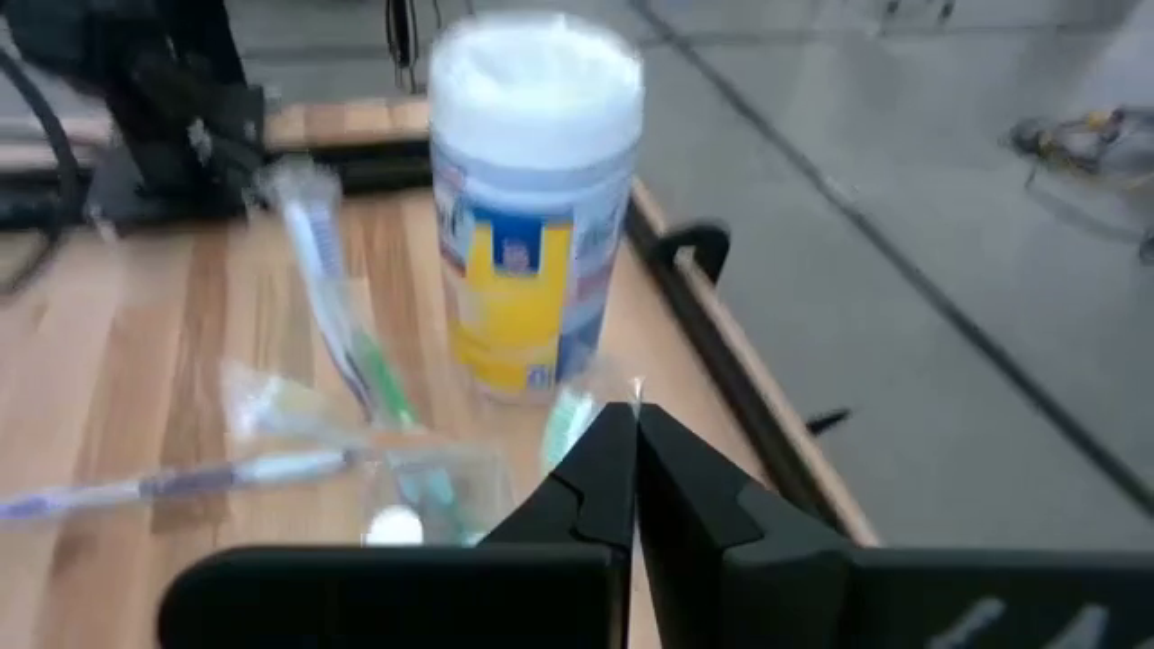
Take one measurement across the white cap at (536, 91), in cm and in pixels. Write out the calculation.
Actual size ≈ 10.0 cm
Edge pixels: (430, 91), (642, 91)
Size in pixels = 642 - 430 = 212 px
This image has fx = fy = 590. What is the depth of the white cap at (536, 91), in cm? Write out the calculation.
Distance = focal length * actual size / size in pixels = 590 * 10.0 / 212 = 27.8 cm
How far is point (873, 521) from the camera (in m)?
1.31
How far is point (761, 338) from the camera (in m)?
1.67
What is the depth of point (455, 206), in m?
0.30
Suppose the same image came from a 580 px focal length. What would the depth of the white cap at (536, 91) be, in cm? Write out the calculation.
Distance = focal length * actual size / size in pixels = 580 * 10.0 / 212 = 27.4 cm
